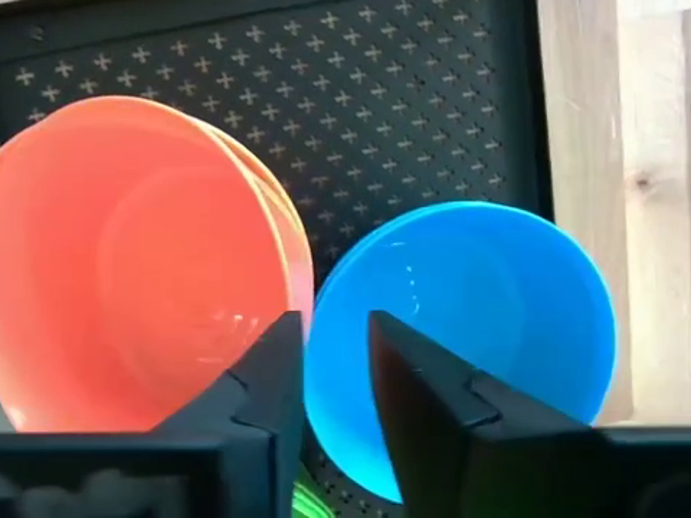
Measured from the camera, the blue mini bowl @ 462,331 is 22.6 centimetres away.
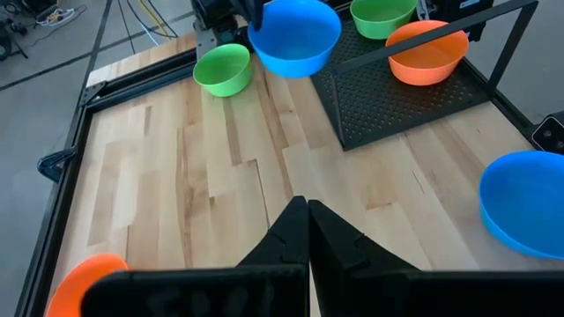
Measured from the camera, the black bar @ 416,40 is 30.6 centimetres away.
